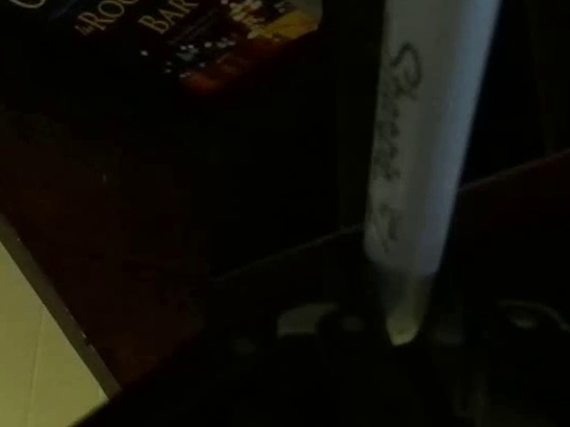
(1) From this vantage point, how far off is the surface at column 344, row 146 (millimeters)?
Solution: 416 mm
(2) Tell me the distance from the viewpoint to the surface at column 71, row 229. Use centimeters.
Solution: 43.7 cm
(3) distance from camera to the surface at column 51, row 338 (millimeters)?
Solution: 846 mm
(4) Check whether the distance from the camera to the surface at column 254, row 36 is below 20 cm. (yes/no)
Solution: no
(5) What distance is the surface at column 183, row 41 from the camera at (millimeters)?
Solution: 422 mm
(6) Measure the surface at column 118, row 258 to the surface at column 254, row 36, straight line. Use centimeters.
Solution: 15.1 cm
